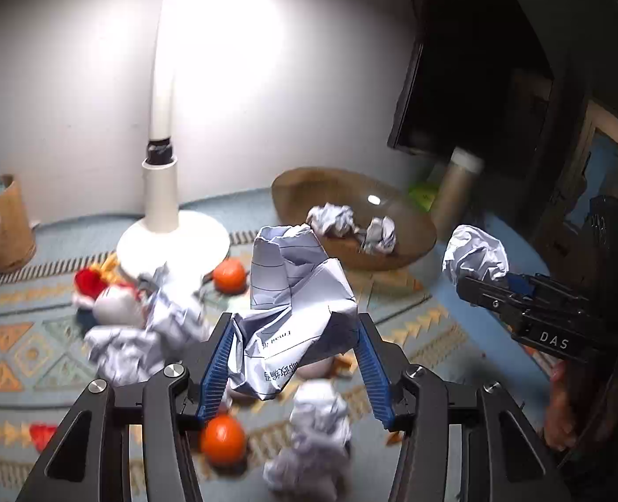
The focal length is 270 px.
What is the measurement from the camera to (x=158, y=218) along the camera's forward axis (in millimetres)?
304

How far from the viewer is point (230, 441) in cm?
15.3

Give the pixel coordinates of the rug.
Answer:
(10, 351)

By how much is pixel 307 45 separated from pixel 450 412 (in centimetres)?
46.6

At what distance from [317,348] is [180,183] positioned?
1.211ft

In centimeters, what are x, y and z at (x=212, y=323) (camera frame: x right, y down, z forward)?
(-9.4, 7.2, 24.9)

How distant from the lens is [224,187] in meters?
0.426

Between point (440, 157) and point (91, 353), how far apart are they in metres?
0.580

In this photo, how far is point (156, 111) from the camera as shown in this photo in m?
0.236

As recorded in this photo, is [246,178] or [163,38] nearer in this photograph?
[163,38]

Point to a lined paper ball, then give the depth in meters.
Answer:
(296, 307), 0.123 meters

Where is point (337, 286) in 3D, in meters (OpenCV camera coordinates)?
(0.013, 0.015, 0.118)

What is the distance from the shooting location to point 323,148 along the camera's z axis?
0.479 m

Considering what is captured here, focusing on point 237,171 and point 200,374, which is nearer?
point 200,374

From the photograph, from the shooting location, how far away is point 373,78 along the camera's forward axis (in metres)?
0.431

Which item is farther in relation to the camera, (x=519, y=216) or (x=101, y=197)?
(x=519, y=216)

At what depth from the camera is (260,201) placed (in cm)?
45.9

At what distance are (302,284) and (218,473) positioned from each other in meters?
0.176

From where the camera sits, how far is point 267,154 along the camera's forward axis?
43.0 centimetres
